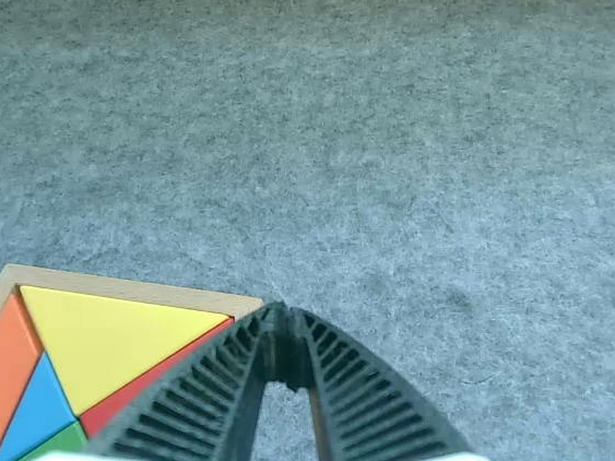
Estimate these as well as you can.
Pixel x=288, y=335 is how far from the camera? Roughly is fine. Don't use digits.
Five inches

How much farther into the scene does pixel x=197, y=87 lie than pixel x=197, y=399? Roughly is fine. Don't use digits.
Eight inches

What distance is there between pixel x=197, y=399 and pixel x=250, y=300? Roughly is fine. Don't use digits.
Five inches

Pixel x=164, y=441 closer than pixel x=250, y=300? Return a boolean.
True

